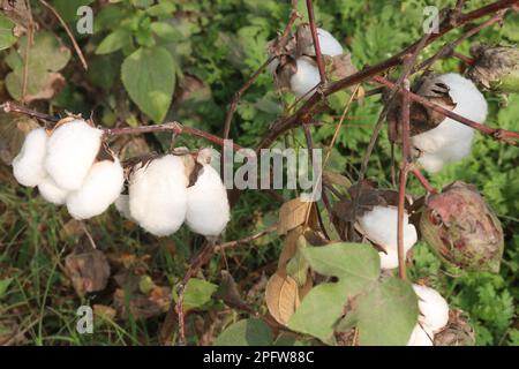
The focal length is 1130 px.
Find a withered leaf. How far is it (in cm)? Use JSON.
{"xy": [142, 303], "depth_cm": 91.3}
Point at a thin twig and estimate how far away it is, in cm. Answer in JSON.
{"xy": [404, 173], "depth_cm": 53.6}
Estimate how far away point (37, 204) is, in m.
0.95
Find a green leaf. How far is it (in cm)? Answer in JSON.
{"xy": [337, 293], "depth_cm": 52.7}
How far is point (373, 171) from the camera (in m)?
0.99
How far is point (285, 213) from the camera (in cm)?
64.1
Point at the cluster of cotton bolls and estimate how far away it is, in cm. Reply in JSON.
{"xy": [177, 196], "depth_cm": 60.3}
